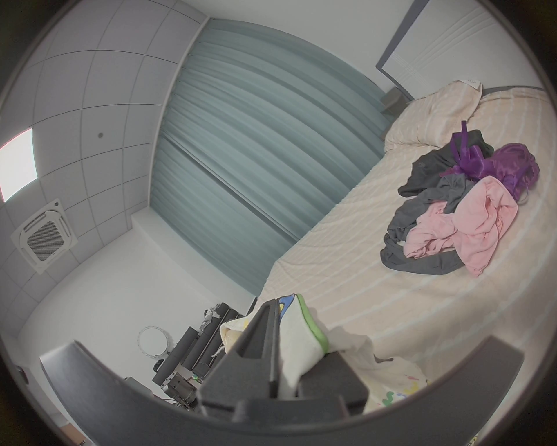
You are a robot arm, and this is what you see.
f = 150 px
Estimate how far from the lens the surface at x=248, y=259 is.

2.213 m

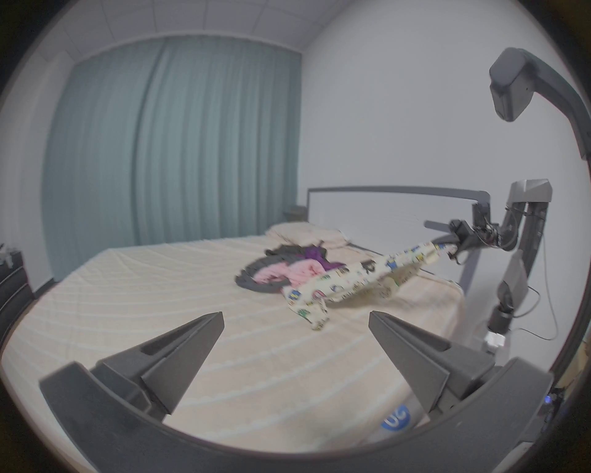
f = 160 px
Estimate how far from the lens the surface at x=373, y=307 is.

0.494 m

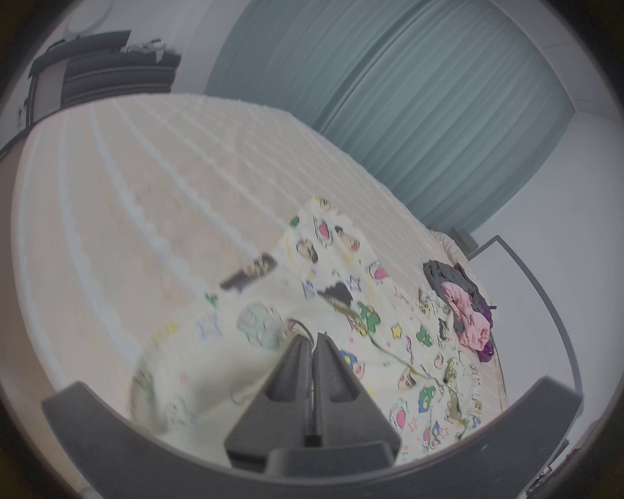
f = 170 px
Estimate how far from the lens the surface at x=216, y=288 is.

0.142 m

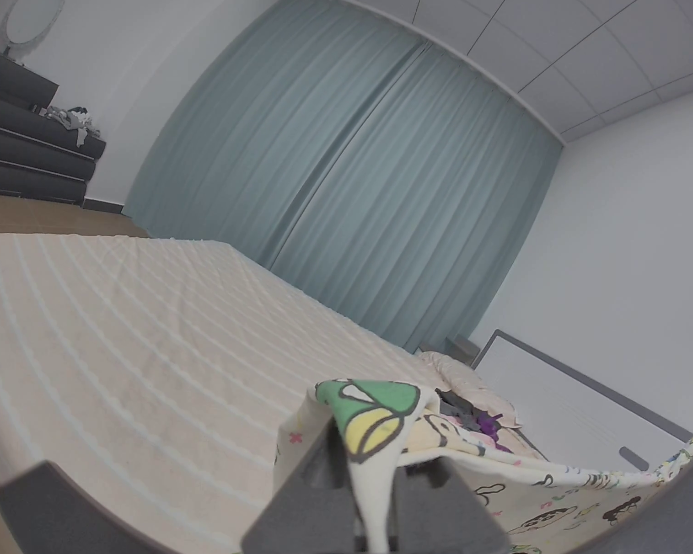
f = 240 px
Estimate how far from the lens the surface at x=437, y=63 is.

1.599 m

